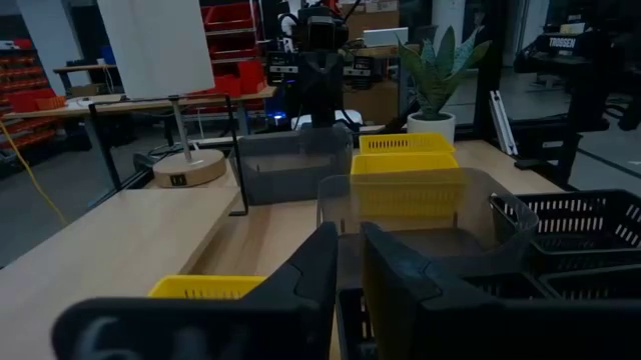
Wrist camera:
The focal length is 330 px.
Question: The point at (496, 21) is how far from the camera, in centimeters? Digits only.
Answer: 62.8

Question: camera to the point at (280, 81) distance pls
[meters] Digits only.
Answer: 0.561

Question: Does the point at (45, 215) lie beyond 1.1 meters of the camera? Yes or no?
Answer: Yes

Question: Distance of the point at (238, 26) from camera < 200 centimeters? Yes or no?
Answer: No

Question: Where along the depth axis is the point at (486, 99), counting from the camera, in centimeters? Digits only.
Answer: 70.3

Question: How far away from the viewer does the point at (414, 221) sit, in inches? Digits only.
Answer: 17.3

